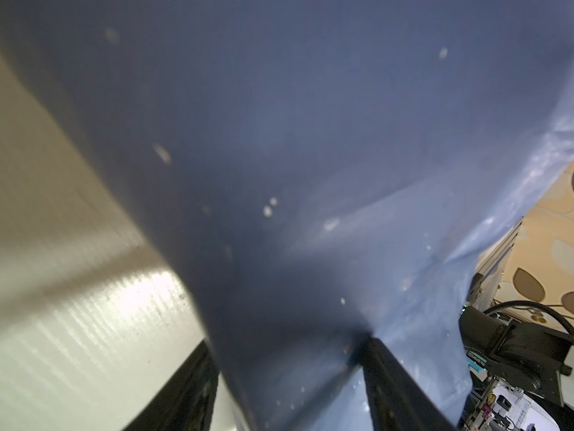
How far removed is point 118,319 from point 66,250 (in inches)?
1.41

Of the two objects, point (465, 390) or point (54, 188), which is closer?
point (54, 188)

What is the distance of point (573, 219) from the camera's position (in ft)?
1.580

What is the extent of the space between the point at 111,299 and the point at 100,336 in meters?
0.017

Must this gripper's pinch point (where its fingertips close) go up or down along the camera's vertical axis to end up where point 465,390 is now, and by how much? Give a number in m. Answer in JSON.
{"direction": "down", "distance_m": 0.039}

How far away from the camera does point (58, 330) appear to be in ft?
0.304

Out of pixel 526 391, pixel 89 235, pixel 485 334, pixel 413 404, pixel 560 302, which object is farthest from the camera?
pixel 560 302

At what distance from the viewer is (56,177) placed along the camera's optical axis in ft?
0.255

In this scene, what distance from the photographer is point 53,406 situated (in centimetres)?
10.1

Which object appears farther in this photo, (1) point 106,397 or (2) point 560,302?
(2) point 560,302

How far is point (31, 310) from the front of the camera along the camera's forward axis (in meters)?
0.086

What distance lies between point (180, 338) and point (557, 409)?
460 mm

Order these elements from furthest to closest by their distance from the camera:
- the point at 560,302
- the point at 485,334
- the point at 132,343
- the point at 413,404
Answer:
the point at 560,302 > the point at 485,334 > the point at 132,343 > the point at 413,404

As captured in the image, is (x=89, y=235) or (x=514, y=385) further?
(x=514, y=385)

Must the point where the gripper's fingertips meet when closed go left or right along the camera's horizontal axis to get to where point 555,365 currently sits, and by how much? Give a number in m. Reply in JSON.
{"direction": "right", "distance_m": 0.339}

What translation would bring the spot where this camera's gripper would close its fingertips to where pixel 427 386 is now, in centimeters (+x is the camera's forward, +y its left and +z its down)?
(2.0, -6.7, 2.8)

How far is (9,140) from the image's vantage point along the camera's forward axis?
7.0cm

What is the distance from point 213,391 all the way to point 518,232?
753 mm

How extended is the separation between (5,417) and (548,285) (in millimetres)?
862

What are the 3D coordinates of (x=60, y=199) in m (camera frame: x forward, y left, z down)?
(0.080, 0.074, -0.005)

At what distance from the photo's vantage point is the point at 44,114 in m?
0.071

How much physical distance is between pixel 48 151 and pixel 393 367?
12.4cm

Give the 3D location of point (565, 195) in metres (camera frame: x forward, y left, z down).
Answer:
(0.480, -0.569, -0.039)

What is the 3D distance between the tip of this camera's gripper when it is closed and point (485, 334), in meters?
0.435

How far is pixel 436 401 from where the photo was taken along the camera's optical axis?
0.389 ft

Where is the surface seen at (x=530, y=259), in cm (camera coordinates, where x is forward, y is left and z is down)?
(56.6, -58.4, 9.8)

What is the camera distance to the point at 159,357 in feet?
0.401
